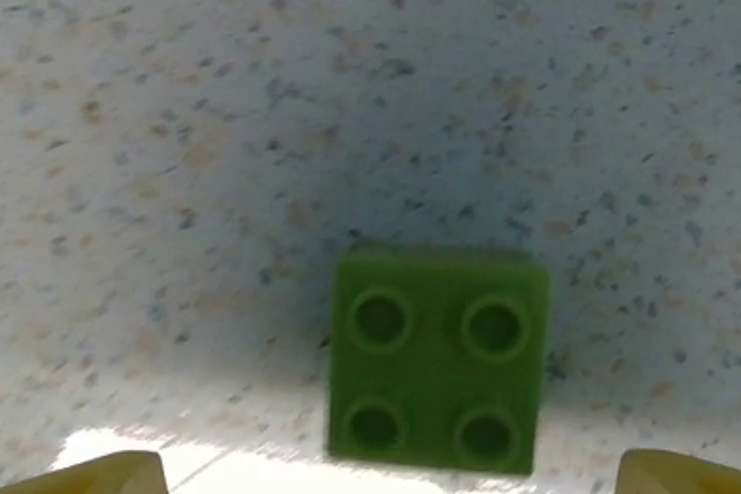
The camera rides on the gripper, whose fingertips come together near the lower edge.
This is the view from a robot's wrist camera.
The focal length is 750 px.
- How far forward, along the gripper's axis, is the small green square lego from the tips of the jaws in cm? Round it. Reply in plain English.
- The axial distance from the jaws to the small green square lego is 2 centimeters.
